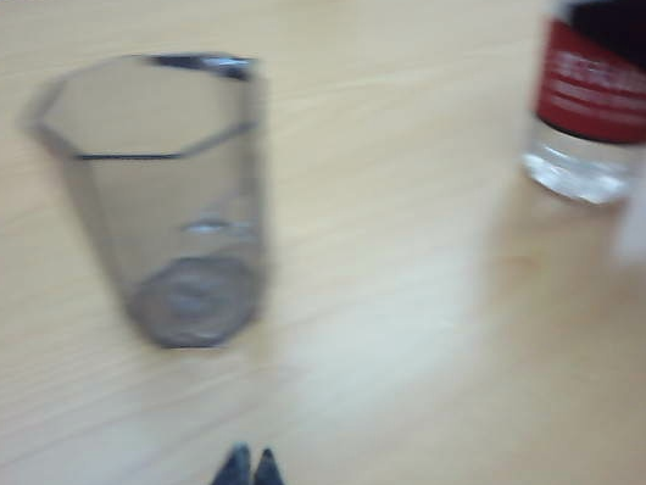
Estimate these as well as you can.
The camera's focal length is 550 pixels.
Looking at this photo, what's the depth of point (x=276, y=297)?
10.3 inches

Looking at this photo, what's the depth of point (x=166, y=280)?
8.3 inches

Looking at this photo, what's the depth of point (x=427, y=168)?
13.6 inches

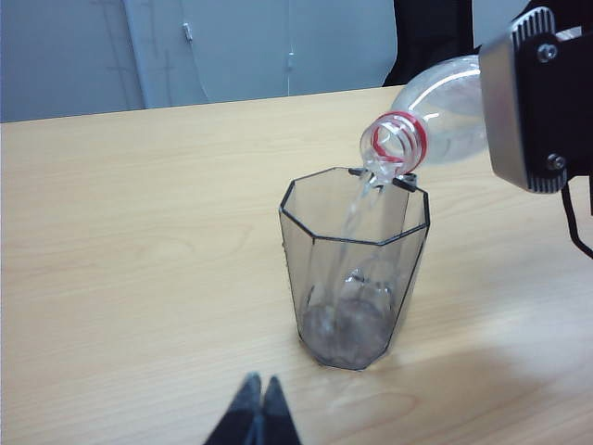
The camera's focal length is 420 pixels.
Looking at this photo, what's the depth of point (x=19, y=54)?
58.0 inches

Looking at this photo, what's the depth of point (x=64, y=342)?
10.9 inches

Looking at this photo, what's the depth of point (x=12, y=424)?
9.0 inches

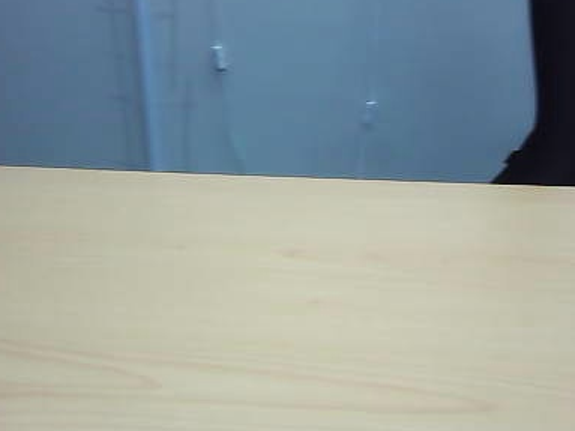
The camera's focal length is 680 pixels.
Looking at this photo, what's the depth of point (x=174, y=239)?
23.0 inches

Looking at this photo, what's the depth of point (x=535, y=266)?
21.2 inches

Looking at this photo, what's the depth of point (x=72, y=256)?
21.9 inches

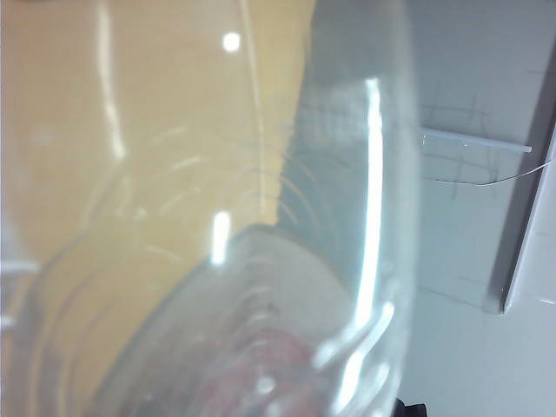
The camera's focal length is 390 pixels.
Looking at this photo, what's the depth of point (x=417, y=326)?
63.2 inches

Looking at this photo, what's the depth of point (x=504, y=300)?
59.5 inches

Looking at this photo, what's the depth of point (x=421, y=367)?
63.7 inches

